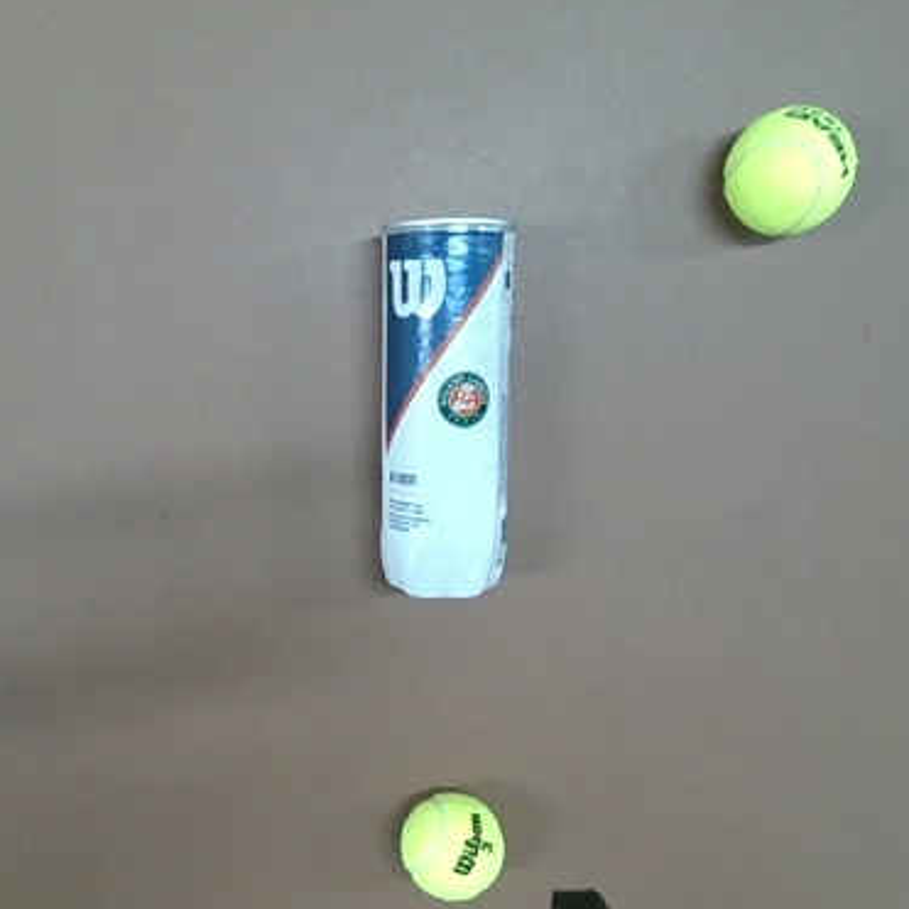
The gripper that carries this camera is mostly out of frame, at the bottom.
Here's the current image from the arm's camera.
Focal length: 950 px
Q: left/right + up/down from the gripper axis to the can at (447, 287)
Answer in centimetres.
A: right 7.3 and up 16.5
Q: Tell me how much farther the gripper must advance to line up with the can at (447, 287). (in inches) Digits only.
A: 14.2
